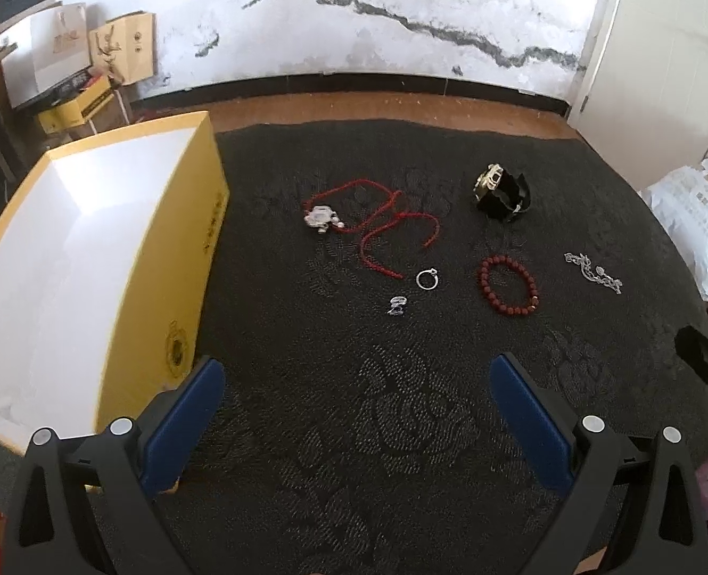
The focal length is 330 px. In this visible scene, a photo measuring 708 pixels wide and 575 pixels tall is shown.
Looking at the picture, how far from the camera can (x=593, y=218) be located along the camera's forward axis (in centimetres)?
35.3

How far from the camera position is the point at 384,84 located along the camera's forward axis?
1371mm

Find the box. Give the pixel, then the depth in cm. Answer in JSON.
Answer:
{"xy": [165, 292], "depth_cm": 19.5}

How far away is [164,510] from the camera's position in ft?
0.557

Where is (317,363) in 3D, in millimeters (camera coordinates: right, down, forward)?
(-28, 58, 245)

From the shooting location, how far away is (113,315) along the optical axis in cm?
25.1

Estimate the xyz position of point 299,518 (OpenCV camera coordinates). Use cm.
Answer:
(-3.7, 15.9, 18.1)

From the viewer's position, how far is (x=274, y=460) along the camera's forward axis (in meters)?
0.203

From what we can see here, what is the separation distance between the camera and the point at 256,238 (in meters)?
0.308

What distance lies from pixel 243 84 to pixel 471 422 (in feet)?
5.398

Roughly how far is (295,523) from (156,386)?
12.9 cm

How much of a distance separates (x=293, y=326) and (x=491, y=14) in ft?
5.508

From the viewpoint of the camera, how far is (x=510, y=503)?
0.184 m

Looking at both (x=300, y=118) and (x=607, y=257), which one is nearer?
(x=607, y=257)

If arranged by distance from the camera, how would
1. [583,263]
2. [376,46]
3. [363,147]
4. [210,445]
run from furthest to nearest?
[376,46], [363,147], [583,263], [210,445]

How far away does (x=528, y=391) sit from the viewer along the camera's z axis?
0.275 feet

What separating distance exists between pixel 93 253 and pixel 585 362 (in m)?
0.529

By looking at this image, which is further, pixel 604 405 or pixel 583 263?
pixel 583 263

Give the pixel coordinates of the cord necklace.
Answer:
(318,216)
